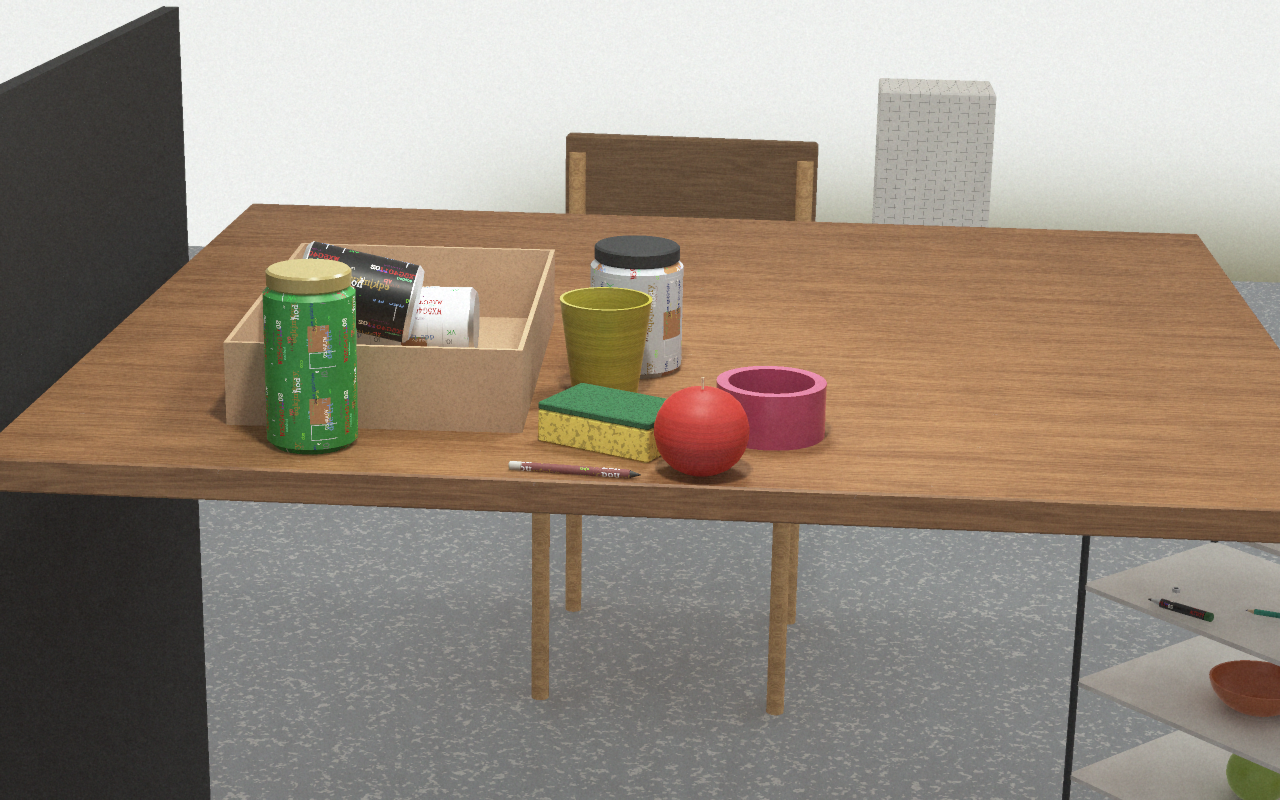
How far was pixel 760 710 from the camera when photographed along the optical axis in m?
3.712

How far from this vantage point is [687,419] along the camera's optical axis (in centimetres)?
188.3

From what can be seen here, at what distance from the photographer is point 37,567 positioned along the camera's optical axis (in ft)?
7.828

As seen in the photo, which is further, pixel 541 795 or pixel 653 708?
pixel 653 708

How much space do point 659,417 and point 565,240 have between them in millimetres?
862

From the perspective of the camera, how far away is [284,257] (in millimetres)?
2629

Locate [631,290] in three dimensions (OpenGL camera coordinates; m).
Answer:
(-0.008, 0.101, -2.137)

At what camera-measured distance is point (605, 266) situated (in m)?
2.169

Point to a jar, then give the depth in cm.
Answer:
(310,356), 192.5 cm

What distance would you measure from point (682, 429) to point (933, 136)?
316.6 centimetres

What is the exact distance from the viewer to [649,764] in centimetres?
351.8

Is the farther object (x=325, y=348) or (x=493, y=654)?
(x=493, y=654)

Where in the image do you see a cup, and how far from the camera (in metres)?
(605, 335), 2.076 metres

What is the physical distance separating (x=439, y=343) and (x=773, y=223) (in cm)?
74.1

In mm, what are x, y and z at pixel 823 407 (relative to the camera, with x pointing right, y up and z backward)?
(159, -7, -2009)

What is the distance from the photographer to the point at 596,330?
207.5 centimetres

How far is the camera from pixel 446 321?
2.205 meters

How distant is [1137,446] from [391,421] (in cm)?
65.1

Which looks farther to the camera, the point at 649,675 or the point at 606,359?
the point at 649,675
